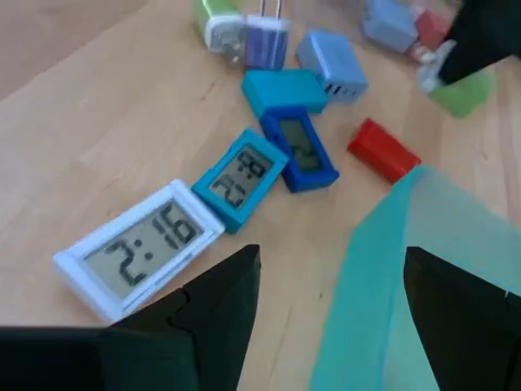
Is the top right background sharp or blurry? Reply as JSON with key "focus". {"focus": "blurry"}
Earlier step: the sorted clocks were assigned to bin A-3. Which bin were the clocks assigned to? The clocks were assigned to bin A-3.
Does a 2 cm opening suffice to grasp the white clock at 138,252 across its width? No
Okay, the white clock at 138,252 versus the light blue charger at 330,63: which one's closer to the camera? The closer one is the white clock.
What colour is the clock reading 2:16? White
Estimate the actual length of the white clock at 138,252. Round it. About 6 cm.
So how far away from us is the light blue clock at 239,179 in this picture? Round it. About 21 cm.
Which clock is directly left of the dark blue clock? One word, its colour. Teal
